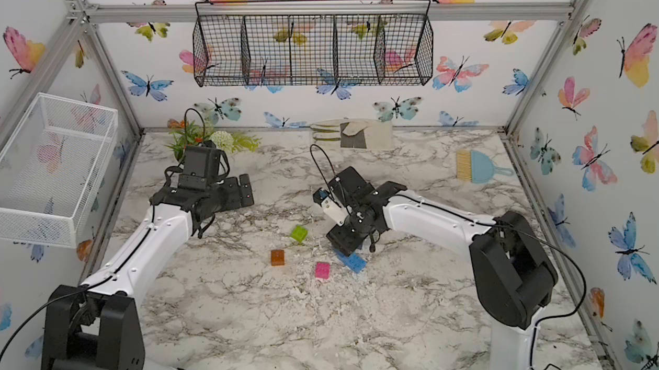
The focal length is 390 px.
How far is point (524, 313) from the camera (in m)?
0.500
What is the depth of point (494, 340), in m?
0.607
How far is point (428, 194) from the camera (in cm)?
108.5
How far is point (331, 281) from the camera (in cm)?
92.4
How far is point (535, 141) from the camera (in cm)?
116.0
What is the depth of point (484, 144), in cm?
120.1
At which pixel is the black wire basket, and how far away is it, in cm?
(399, 50), 101.8 cm
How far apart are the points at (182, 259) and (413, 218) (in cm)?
59.8
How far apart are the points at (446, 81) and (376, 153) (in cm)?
29.1
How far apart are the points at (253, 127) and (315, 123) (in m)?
0.199
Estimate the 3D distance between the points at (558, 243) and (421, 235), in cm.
64.0
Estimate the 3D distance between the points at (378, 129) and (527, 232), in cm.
74.3
